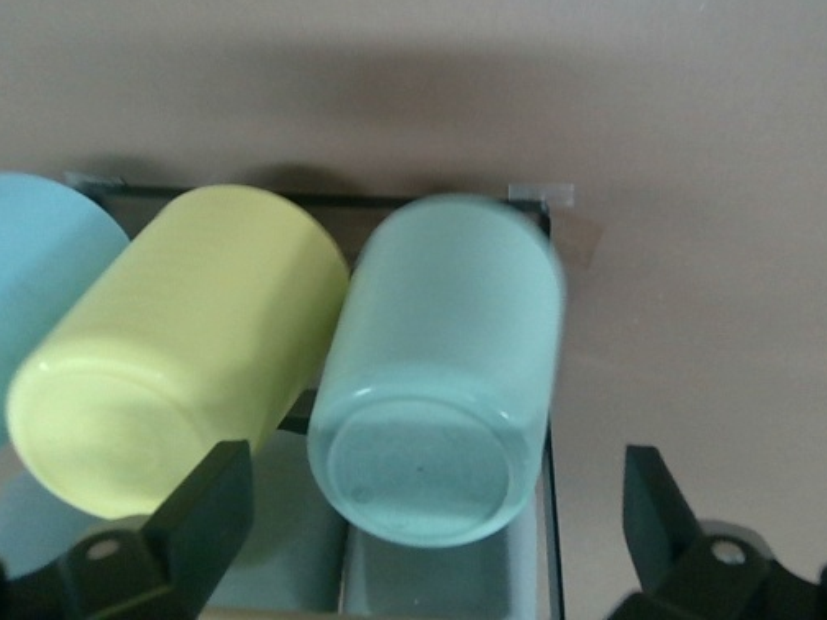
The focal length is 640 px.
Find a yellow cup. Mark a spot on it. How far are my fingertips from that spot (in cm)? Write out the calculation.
Where the fingertips would meet: pixel (444, 459), depth ≈ 16.4 cm
Yellow cup: pixel (192, 345), depth ≈ 15.1 cm
Ahead = object depth - fingertip depth = 15.1 - 16.4 = -1.3 cm
Right of the fingertips ≈ -5.9 cm
Down from the fingertips ≈ -3.2 cm
Straight-line distance = √(ahead² + right² + down²) = √((-1.3)² + (-5.9)² + (-3.2)²) = 6.8 cm
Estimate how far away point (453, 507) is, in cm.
15.5
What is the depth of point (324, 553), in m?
0.197
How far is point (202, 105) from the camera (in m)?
0.285
